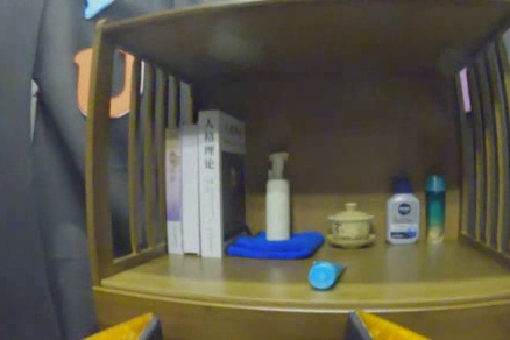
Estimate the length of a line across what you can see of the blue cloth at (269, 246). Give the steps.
Actual span: about 15.3 cm
Endpoints: (227, 247), (320, 245)
Span in the image = sqrt((320 - 227)^2 + (247 - 245)^2) = 93 px
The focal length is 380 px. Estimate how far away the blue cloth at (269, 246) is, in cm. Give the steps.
Distance = focal length * actual span / span in the image = 380 * 15.3 / 93 = 62.5 cm
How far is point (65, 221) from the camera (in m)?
1.14
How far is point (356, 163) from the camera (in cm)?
69.1
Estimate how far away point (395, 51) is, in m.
0.55
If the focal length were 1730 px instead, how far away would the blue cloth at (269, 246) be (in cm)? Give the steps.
Distance = focal length * actual span / span in the image = 1730 * 15.3 / 93 = 284.6 cm
